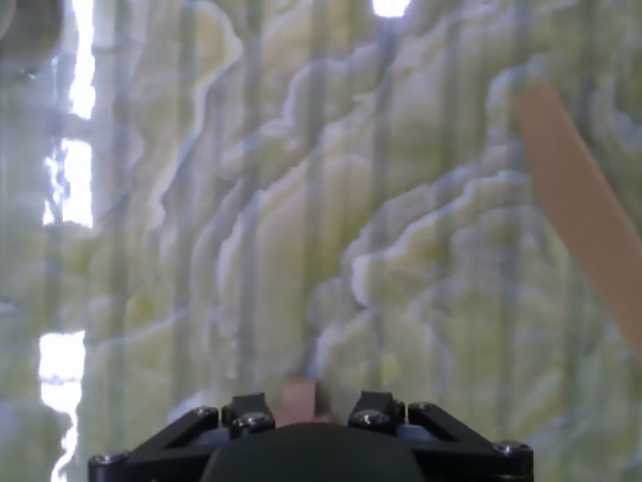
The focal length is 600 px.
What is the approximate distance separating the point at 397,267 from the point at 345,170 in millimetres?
67

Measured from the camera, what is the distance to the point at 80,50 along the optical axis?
368 mm

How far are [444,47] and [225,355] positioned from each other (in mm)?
229

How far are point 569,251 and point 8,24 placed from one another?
0.359 metres

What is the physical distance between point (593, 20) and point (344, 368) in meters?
0.255

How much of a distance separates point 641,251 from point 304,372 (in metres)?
0.200

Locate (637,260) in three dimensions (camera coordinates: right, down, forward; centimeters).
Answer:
(14.4, 0.9, 27.6)

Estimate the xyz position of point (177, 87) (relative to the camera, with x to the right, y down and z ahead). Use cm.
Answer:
(-8.7, -9.3, 36.7)

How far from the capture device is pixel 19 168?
0.373m

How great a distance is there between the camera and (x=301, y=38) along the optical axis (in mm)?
363

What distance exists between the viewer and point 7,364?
379 millimetres

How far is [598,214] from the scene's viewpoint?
11.75 inches

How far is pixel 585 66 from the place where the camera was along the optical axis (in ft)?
1.177

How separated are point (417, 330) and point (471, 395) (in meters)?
0.052

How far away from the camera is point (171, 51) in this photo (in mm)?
366

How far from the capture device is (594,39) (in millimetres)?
358

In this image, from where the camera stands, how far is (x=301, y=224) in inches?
14.52

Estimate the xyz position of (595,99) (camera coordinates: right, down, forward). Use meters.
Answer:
(0.163, -0.084, 0.359)
